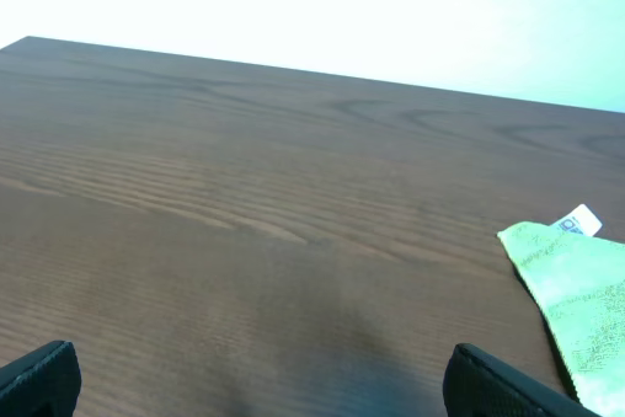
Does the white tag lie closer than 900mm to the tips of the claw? Yep
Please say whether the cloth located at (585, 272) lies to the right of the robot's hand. Yep
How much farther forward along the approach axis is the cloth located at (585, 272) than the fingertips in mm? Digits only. 163
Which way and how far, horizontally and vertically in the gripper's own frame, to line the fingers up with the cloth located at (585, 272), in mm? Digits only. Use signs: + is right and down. 229, 81
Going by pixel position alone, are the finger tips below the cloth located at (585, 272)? Yep
